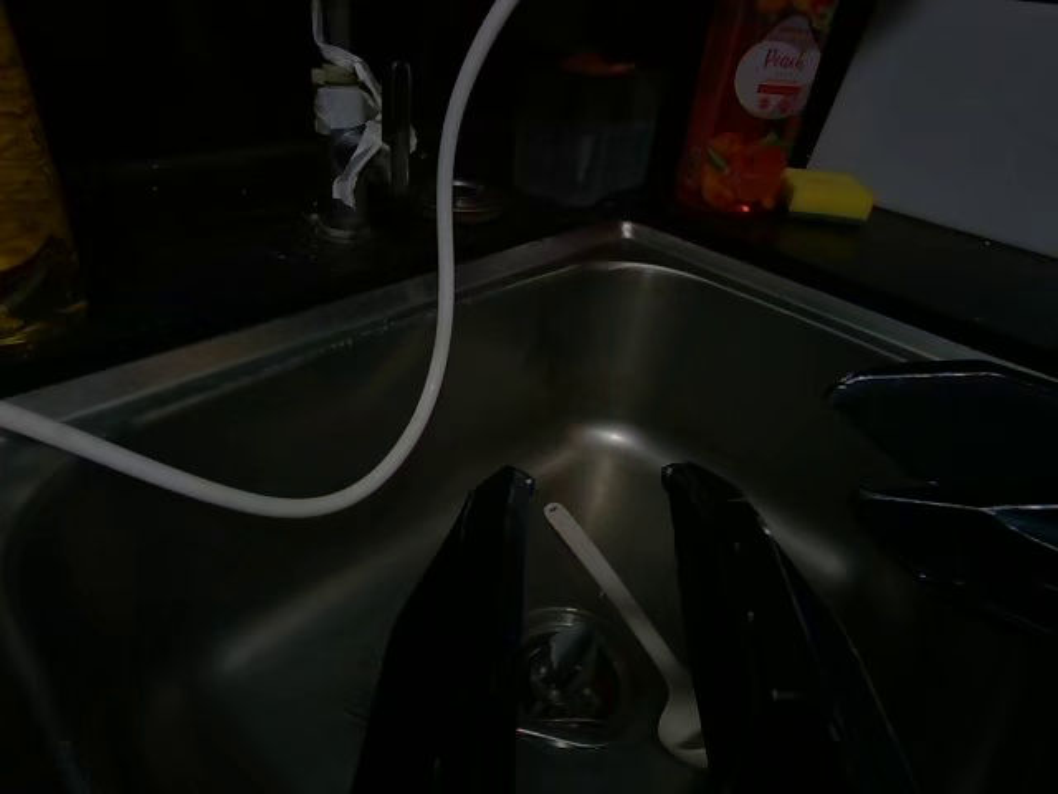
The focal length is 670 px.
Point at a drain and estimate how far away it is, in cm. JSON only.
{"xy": [574, 695], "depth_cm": 44.0}
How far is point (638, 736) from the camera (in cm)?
42.3
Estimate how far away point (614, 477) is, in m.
0.60
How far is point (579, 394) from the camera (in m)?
0.60
